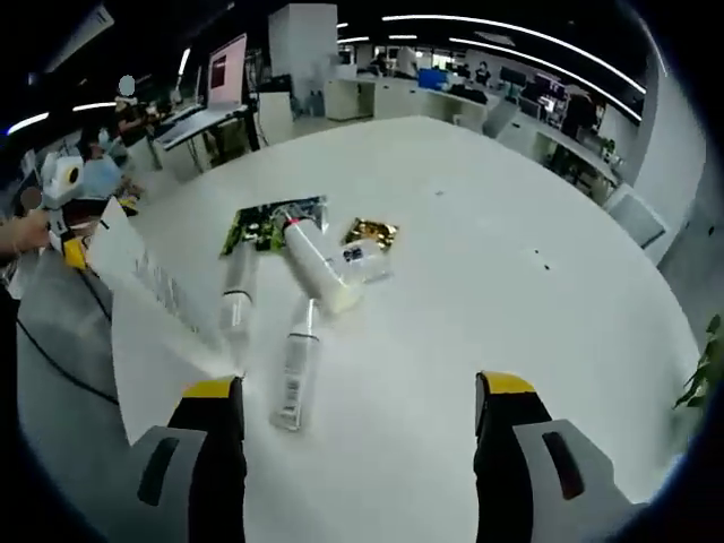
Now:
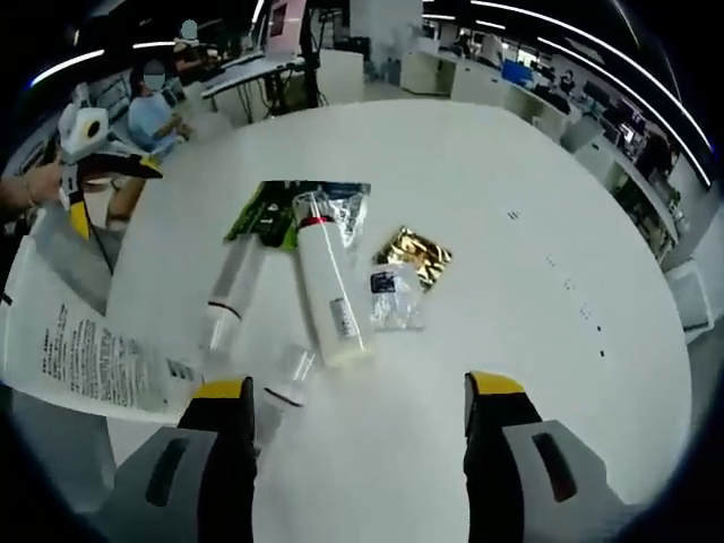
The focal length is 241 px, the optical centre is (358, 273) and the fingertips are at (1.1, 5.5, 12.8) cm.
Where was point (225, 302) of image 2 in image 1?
[239, 288]
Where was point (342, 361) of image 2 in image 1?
[340, 306]
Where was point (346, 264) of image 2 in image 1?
[325, 246]
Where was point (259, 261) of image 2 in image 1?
[256, 261]
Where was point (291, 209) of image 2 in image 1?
[269, 224]
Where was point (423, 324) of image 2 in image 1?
[390, 274]
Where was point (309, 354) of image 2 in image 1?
[314, 304]
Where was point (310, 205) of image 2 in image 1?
[285, 215]
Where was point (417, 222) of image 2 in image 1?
[367, 212]
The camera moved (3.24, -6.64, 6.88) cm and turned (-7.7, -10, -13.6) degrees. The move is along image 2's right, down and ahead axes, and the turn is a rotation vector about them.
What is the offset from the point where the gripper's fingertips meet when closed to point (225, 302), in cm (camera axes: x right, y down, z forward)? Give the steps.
In image 1: (239, 288)
Lens distortion: too large to triangulate
Depth ≈ 18.0 cm
Right of the camera ≈ -11.2 cm
Down from the camera ≈ 2.4 cm
From the fingertips = (right, down, depth) - fingertips = (-11.2, 2.4, 18.0) - (1.1, 5.5, 12.8) = (-12.3, -3.1, 5.2) cm
Is that point where the fingertips would close? no
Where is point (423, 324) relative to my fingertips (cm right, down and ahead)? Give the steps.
In image 1: (390, 274)
Lens distortion: small
Without the rotation = (390, 274) rotated by (7.7, 10, 13.6) degrees = (437, 254)
Shift in y = 254 - 324 = -70 px
Pixels from centre = 254 - 273 = -19 px
Depth = (focal length × move down - pixels from centre × move ahead) / shift = (241 × (-6.64) - (-19) × 6.88) / (-70) = (-1600.24 - (-130.72)) / (-70) = -1469.52 / (-70) = 21.0 cm
Right of the camera ≈ 6.0 cm
Down from the camera ≈ 4.6 cm
From the fingertips = (right, down, depth) - fingertips = (6.0, 4.6, 21.0) - (1.1, 5.5, 12.8) = (4.9, -0.9, 8.2) cm
Is that point where the fingertips would close? no
